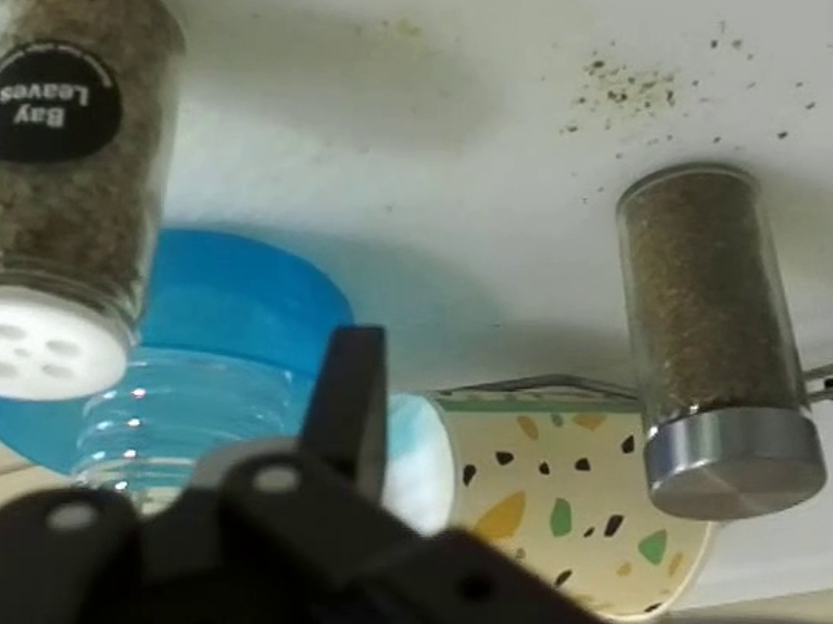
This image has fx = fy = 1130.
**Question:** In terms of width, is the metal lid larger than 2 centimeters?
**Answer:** Yes.

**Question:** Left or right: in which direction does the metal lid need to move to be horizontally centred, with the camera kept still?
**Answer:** left

